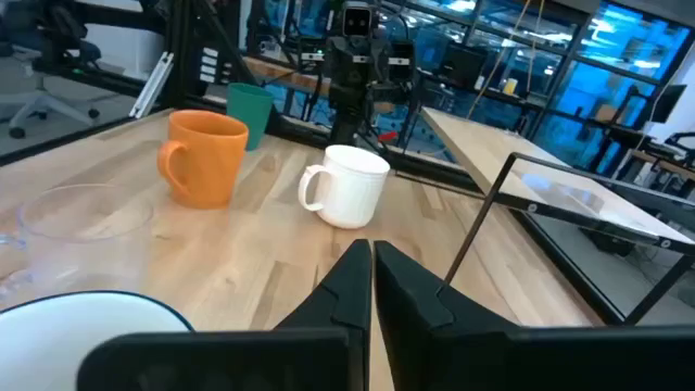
Q: Depth reading at pixel (243,217), in centimeters? Answer in a sentence.
A: Pixel (243,217) has a depth from the camera of 42.5 centimetres.
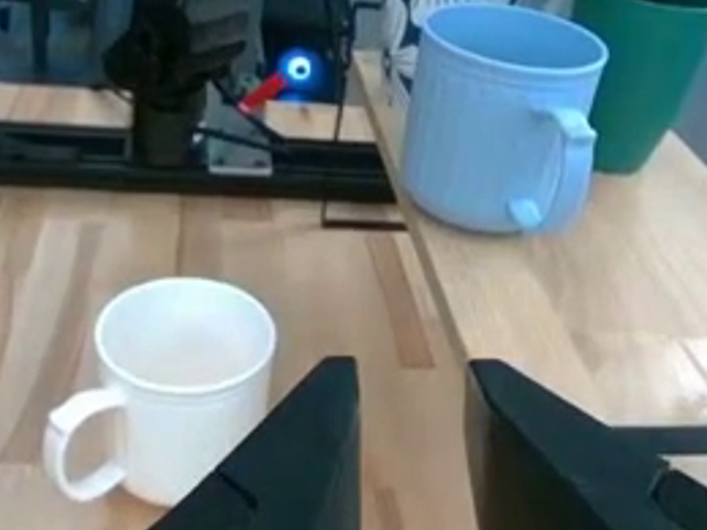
Q: Depth reading at pixel (23,229), in centimeters? Answer in a sentence.
A: Pixel (23,229) has a depth from the camera of 63.6 centimetres.
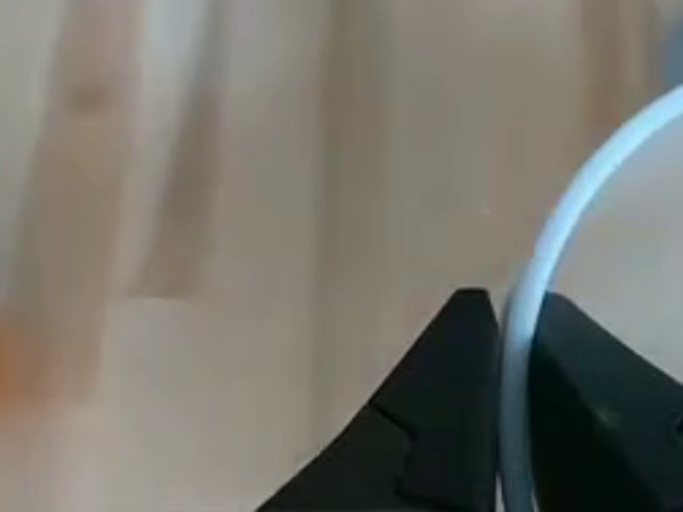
Q: Depth reading at pixel (47,55), in centimeters? Answer in a sentence.
A: Pixel (47,55) has a depth from the camera of 45.6 centimetres.
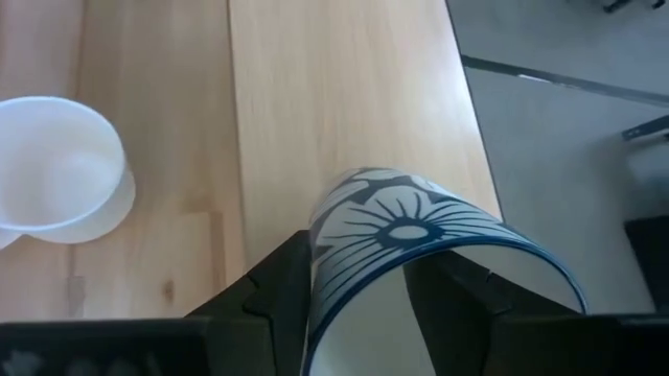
Q: Depth reading at pixel (259,67), in centimeters? Answer in a sentence.
A: Pixel (259,67) has a depth from the camera of 21.6 centimetres.
